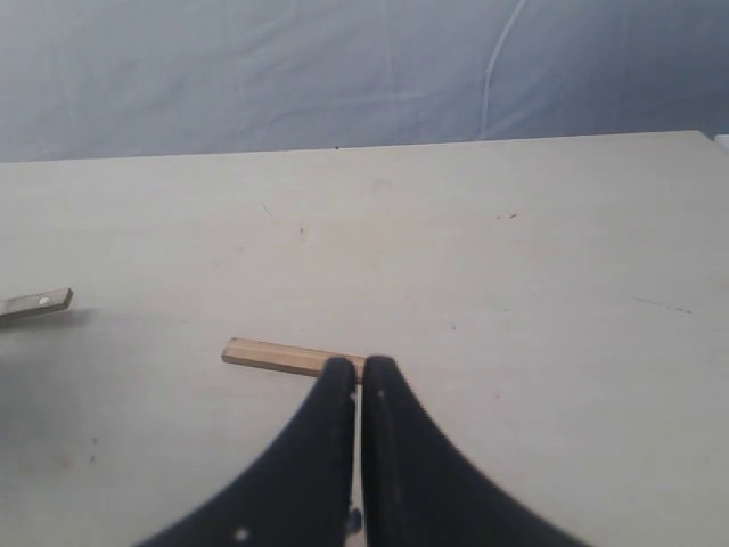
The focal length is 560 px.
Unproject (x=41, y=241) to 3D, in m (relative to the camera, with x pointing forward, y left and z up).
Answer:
(0.547, 0.310, 0.010)

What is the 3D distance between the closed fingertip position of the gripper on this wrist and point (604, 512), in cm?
23.2

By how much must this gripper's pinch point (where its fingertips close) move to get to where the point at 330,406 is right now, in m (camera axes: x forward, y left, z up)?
(-0.027, 0.005, 0.006)

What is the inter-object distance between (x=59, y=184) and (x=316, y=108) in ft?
1.17

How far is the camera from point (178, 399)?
1.205 ft

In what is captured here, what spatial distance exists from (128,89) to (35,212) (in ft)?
0.99

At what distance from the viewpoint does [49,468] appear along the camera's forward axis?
0.33m

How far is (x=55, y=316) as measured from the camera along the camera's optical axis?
1.472 feet

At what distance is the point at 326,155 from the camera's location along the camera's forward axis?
2.251 feet

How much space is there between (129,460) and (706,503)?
0.32m

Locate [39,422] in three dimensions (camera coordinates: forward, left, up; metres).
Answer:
(0.358, 0.205, -0.108)

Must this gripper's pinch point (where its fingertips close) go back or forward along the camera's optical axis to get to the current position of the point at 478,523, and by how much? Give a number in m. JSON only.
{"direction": "back", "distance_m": 0.058}

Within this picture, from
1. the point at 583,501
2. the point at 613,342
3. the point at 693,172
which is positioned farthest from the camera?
the point at 693,172

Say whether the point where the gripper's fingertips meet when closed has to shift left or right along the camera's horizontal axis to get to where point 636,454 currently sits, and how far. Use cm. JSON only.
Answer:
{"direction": "right", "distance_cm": 15.3}

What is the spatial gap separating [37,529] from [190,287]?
20.9 cm

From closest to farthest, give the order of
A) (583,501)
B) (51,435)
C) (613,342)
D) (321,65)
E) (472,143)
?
(583,501) < (51,435) < (613,342) < (472,143) < (321,65)

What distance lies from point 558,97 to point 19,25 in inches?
29.91

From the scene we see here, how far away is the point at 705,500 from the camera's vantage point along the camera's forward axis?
29.1 centimetres

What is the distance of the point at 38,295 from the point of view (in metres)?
0.46

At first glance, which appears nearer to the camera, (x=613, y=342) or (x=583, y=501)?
(x=583, y=501)

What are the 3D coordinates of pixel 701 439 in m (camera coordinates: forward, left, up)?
(0.322, -0.192, -0.107)

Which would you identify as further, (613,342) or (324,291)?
(324,291)

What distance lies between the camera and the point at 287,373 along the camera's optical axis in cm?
38.0

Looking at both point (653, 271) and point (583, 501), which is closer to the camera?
point (583, 501)

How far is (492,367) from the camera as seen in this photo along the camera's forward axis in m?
0.38

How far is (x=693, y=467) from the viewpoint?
1.010ft

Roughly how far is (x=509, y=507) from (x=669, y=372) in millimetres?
353
